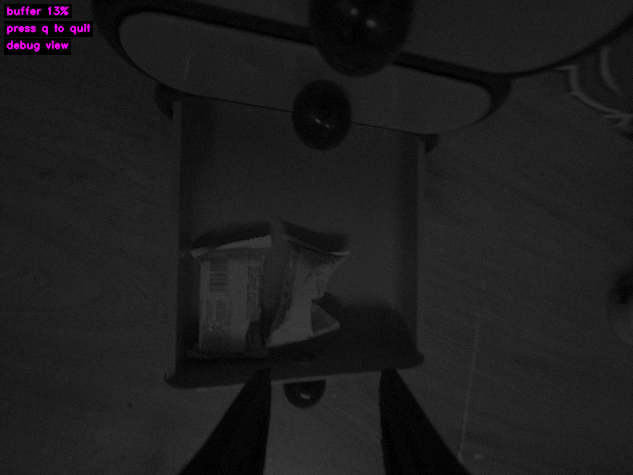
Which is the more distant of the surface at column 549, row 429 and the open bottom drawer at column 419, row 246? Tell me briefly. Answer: The farther one is the surface at column 549, row 429.
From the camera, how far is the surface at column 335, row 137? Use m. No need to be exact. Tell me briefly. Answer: Around 0.13 metres.
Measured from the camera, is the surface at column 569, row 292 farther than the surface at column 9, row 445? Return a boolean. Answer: True
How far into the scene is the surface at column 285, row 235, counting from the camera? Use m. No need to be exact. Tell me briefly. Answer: Estimated at 0.20 metres.
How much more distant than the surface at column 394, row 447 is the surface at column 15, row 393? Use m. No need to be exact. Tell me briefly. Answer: 0.10 metres.
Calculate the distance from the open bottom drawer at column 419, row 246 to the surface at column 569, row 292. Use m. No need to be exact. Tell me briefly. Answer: About 0.21 metres apart.
